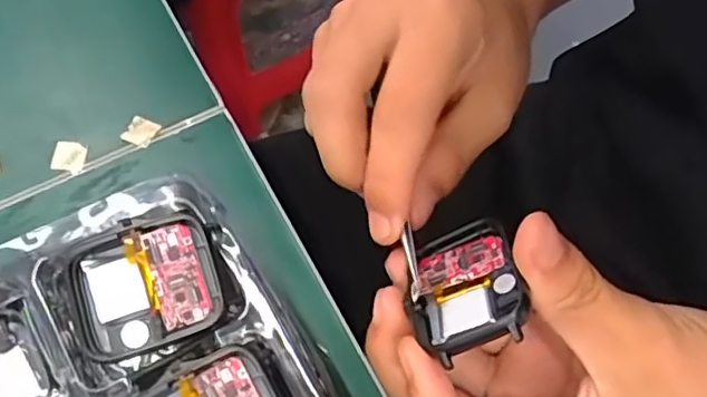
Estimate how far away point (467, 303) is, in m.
0.201
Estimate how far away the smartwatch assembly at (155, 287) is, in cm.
19.2
